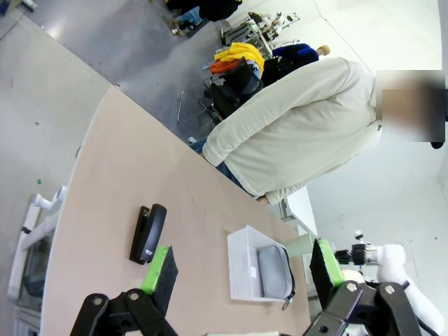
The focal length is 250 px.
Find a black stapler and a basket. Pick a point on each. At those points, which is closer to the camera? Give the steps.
Black stapler: pixel (151, 220), depth ≈ 46.2 cm
Basket: pixel (246, 241), depth ≈ 70.5 cm
Compare the depths: 46.2 < 70.5
Answer: black stapler
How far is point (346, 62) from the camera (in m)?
0.73
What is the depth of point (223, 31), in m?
4.51
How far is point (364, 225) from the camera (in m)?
3.52
